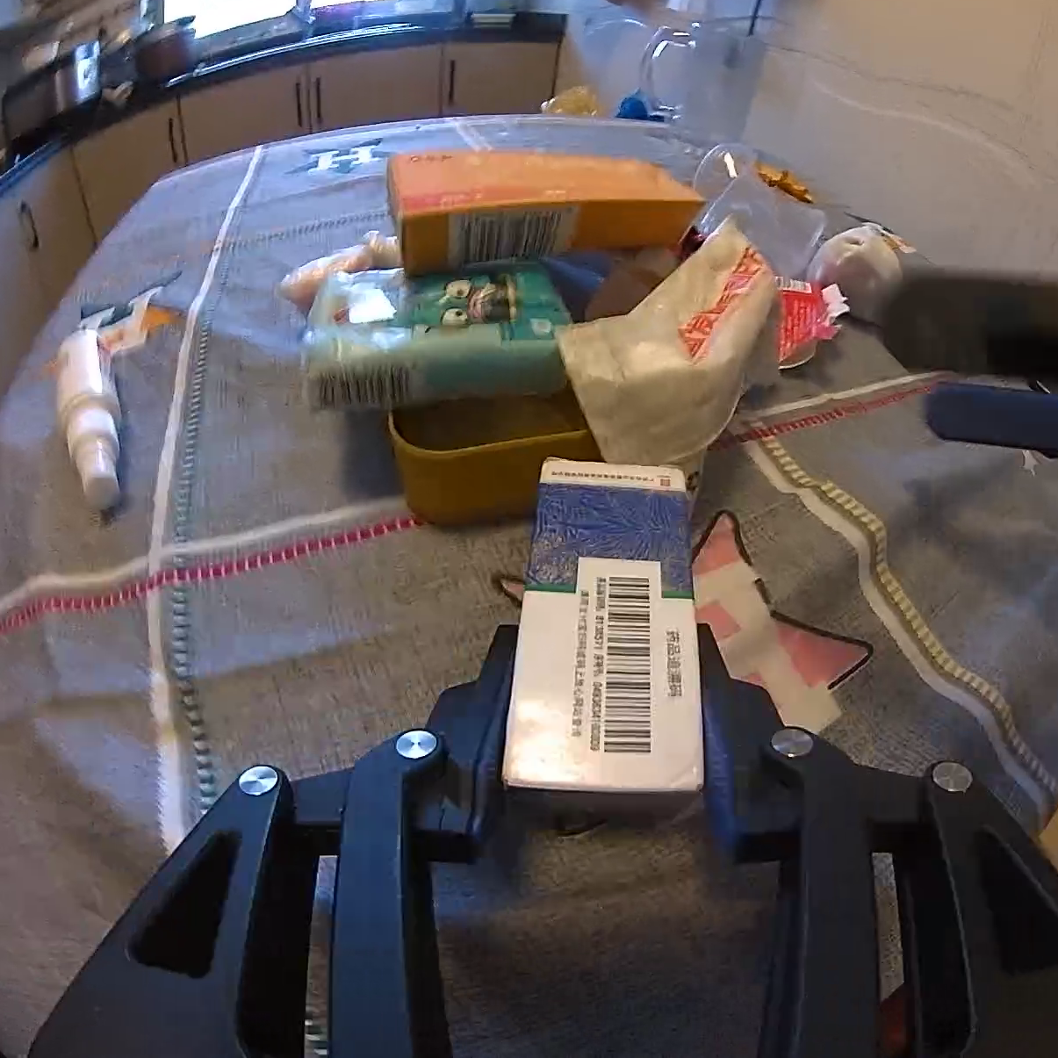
**Question:** Suppose a coordinate system puts the red wrapper at a lower x than the teal tissue pack. Toward which image side, left or right, does x increase?
**Answer:** left

**Question:** If every pixel's y is replaced by the image height minus y, which side of the red wrapper does the teal tissue pack land on, left or right?
**Answer:** left

